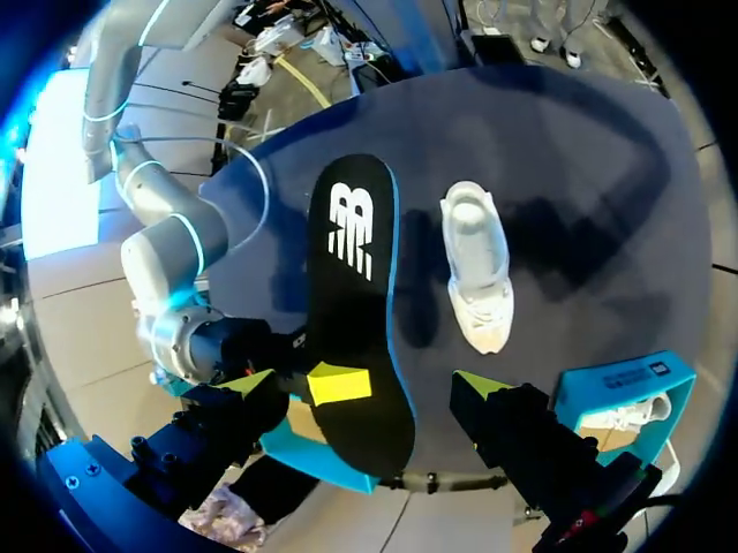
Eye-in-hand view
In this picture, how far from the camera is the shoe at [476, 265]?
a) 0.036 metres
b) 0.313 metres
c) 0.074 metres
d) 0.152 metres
b) 0.313 metres

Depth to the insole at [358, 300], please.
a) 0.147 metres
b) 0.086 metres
a) 0.147 metres

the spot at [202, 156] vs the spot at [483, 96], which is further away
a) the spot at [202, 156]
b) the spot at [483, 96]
a) the spot at [202, 156]

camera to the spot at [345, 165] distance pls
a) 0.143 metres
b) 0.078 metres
a) 0.143 metres

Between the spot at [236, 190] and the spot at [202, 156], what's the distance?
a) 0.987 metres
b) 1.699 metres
b) 1.699 metres

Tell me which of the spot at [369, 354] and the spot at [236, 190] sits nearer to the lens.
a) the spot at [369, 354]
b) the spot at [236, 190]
a) the spot at [369, 354]

